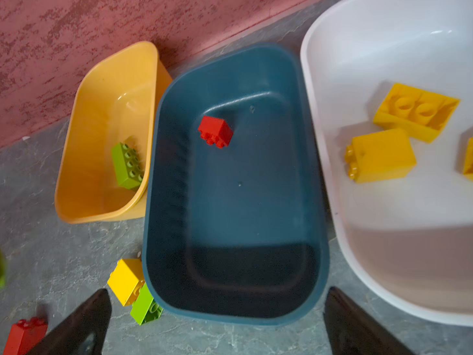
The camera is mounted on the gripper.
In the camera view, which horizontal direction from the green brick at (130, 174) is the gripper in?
right

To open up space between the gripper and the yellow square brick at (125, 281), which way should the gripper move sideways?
right

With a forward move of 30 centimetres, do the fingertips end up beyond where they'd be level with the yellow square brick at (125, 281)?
yes

